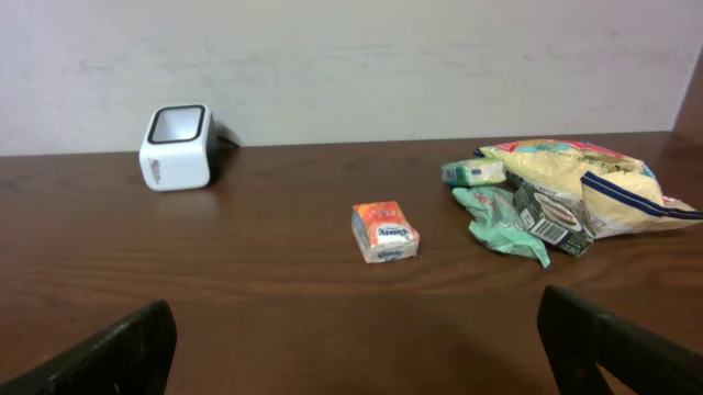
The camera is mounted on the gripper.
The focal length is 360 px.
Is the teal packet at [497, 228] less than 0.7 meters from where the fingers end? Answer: Yes.
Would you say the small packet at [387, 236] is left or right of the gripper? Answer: right
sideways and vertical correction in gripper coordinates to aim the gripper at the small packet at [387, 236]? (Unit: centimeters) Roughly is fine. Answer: 4 to the right, 11 down
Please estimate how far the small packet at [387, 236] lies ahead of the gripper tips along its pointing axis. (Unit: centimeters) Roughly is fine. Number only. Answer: 23
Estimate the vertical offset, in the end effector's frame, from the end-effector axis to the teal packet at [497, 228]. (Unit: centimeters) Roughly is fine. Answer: 11 down
